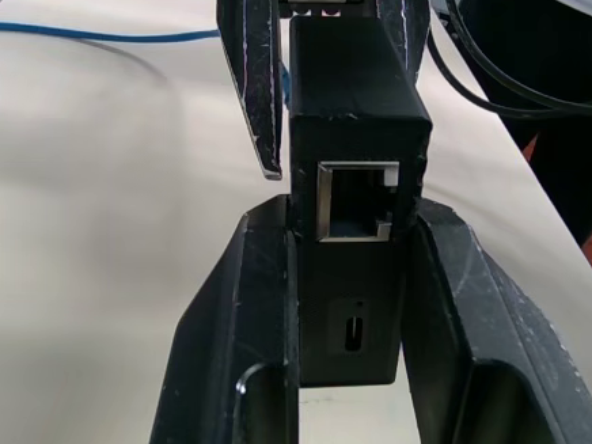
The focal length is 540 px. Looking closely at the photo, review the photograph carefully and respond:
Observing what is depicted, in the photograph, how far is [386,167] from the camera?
0.077m

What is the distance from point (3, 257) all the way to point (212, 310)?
189mm

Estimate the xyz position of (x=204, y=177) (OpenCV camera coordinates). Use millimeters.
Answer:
(-49, -24, 288)

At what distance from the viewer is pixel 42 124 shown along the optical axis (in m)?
0.290

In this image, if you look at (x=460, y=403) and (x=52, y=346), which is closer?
(x=460, y=403)

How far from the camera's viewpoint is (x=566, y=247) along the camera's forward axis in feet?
1.051

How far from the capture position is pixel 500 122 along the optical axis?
16.40 inches

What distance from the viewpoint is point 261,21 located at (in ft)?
0.394

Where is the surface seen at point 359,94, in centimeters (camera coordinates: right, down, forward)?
(0.9, -1.9, 7.9)

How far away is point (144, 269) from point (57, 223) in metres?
0.047

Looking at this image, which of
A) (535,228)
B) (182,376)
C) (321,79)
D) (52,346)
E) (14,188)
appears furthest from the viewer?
(535,228)

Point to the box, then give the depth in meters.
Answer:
(355, 143), 0.075 meters

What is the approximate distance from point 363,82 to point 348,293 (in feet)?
0.110

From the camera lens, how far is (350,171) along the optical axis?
0.081 meters

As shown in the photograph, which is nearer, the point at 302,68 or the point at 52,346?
the point at 302,68

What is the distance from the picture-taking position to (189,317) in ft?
0.227

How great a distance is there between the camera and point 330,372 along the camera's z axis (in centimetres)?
9.6

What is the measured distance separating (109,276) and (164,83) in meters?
0.164
